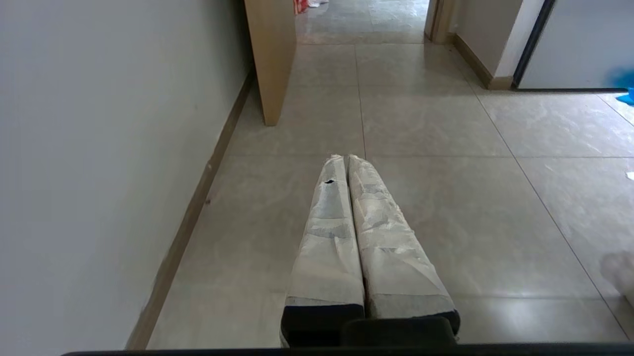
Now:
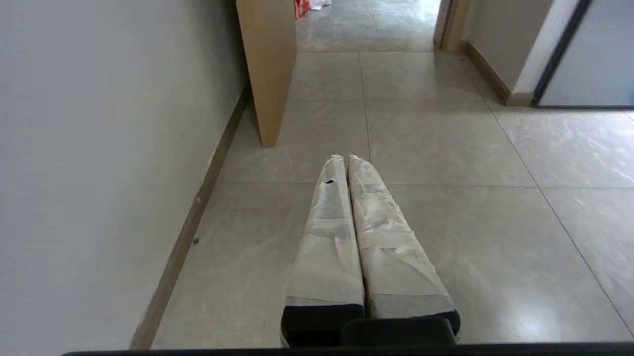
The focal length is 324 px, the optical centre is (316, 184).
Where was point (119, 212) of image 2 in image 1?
[148, 161]
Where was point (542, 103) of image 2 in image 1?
[520, 86]
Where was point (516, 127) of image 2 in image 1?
[497, 108]
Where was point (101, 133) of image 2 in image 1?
[136, 91]
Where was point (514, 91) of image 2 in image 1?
[495, 75]
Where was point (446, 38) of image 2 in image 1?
[435, 31]
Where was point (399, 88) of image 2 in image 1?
[391, 75]
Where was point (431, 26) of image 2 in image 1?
[422, 21]
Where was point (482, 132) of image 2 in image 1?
[466, 111]
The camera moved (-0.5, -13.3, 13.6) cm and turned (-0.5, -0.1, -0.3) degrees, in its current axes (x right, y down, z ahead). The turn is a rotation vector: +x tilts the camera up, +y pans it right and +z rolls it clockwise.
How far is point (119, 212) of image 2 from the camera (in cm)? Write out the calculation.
Same point in image 1: (148, 161)
Lens distortion: small
With the camera's turn undone = (148, 161) rotated by (0.5, 0.1, 0.3) degrees = (149, 157)
Shift in y = 157 − 212 = -55 px
Pixels from centre = 157 − 184 = -27 px
Depth = (focal length × move down − pixels from centre × move ahead) ÷ shift = (324 × (-13.3) − (-27) × 13.6) ÷ (-55) = (-4309.2 − (-367.2)) ÷ (-55) = -3942 ÷ (-55) = 71.7 cm
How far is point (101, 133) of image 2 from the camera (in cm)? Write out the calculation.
Same point in image 1: (136, 91)
Lens distortion: small
With the camera's turn undone = (136, 91) rotated by (0.5, 0.1, 0.3) degrees = (137, 87)
Shift in y = 87 − 133 = -46 px
Pixels from centre = 87 − 184 = -97 px
Depth = (focal length × move down − pixels from centre × move ahead) ÷ shift = (324 × (-13.3) − (-97) × 13.6) ÷ (-46) = (-4309.2 − (-1319.2)) ÷ (-46) = -2990 ÷ (-46) = 65.0 cm
